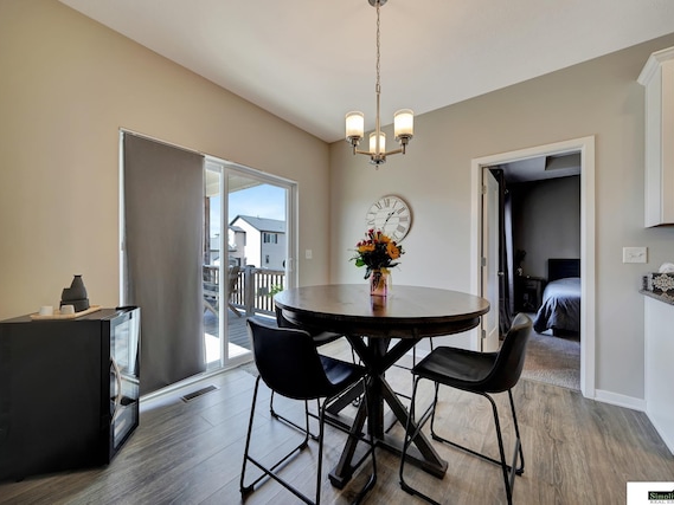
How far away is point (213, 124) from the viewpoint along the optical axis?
2.63m

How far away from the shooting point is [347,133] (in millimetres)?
1888

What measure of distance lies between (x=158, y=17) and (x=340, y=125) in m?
2.00

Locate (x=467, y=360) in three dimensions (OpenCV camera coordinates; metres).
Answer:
(0.72, 0.60, 1.60)

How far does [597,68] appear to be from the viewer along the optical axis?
2.27 metres

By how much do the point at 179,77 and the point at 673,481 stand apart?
4.10 meters

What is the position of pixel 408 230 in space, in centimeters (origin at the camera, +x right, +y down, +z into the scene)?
(80, -26, 327)

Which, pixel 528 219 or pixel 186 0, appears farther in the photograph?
pixel 528 219

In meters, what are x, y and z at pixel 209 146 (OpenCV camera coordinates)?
(-1.16, -0.96, 2.59)

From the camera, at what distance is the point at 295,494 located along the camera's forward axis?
129 centimetres

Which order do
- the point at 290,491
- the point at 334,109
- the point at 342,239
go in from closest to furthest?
the point at 290,491
the point at 334,109
the point at 342,239

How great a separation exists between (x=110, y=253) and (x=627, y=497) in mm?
3247

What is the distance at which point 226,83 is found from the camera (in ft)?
8.66

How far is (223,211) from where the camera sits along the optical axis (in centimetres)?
277

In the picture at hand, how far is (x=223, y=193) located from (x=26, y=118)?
1.33 meters

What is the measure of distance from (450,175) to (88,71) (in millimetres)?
3082

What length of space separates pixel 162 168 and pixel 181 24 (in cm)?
100

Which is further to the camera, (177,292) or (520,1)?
(177,292)

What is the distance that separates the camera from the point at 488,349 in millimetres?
3046

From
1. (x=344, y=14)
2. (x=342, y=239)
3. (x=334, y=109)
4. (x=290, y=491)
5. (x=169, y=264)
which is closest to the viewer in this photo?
(x=290, y=491)

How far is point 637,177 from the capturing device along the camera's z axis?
2.15 metres

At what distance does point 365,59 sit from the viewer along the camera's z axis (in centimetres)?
231

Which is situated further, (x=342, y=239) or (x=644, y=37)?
(x=342, y=239)
